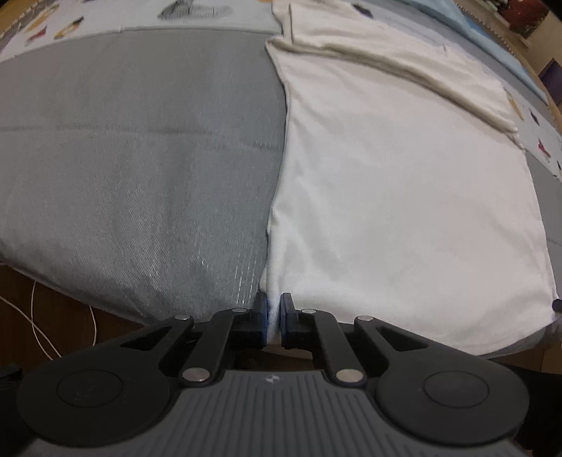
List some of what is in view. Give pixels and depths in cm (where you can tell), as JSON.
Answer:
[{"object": "white garment", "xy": [403, 210], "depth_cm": 22.1}, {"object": "cream band", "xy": [403, 63]}, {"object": "grey bedcover", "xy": [140, 158], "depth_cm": 20.4}, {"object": "white cable", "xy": [33, 324]}]

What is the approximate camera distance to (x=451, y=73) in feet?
1.04

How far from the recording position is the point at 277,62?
26.3 centimetres

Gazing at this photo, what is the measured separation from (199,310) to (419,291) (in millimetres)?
178

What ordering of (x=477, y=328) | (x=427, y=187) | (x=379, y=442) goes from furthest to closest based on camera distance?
(x=427, y=187) → (x=477, y=328) → (x=379, y=442)

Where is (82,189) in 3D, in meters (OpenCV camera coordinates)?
(-0.173, -0.042, 0.187)

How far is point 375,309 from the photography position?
0.18 meters

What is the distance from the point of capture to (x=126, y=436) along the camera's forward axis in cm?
3.5

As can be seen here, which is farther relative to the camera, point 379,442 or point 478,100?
point 478,100

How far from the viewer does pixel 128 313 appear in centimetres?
17.3

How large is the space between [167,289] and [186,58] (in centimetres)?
26.5

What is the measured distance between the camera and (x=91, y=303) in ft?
0.57

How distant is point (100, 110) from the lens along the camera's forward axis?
0.703 ft

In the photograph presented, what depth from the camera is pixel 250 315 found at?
0.11 m

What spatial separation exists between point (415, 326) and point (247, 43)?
1.190ft

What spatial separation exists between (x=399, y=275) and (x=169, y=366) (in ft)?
0.62

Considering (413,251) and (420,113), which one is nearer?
(413,251)

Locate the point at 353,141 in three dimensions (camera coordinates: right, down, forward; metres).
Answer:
(0.077, -0.094, 0.240)
